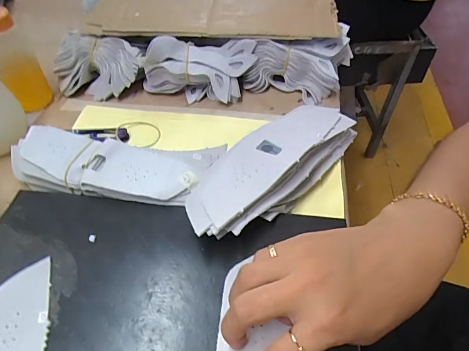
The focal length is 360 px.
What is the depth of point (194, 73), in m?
0.426
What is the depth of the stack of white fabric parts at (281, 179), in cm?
35.7
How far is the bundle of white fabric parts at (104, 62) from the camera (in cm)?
47.1
